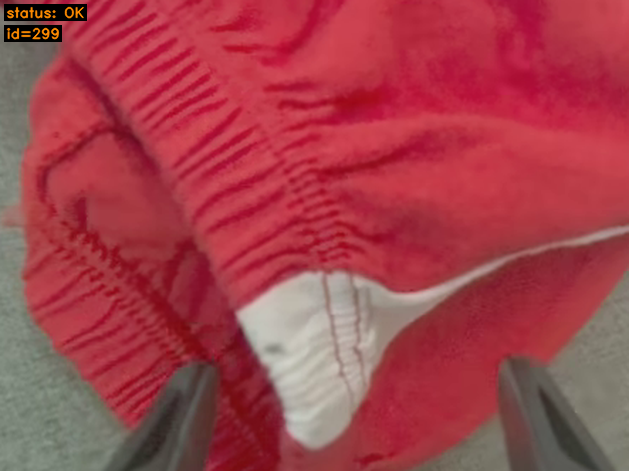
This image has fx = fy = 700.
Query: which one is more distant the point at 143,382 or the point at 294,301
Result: The point at 143,382
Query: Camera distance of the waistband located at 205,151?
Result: 4.0 inches
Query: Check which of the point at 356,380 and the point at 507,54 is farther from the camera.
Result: The point at 507,54
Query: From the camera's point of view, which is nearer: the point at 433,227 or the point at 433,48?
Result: The point at 433,227
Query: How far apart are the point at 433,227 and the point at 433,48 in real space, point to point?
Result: 1.5 inches
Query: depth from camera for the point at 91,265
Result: 4.6 inches
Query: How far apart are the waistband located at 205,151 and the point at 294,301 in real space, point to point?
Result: 1.0 inches
